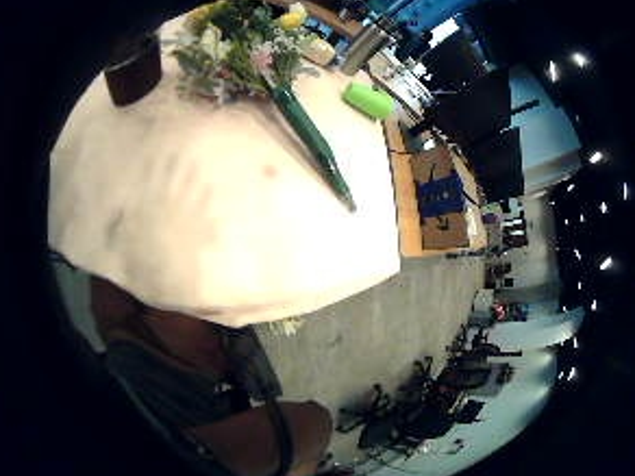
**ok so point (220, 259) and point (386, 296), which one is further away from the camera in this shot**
Point (386, 296).

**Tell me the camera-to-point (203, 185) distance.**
Approx. 19.2 cm.

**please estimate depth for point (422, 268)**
Approx. 167.4 cm.

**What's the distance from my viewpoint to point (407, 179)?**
Approx. 49.9 cm.

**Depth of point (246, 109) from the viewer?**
Approx. 22.5 cm.

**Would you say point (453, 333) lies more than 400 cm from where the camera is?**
No.

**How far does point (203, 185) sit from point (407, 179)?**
Approx. 56.8 cm.

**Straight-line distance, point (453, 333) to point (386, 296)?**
Approx. 224.6 cm.

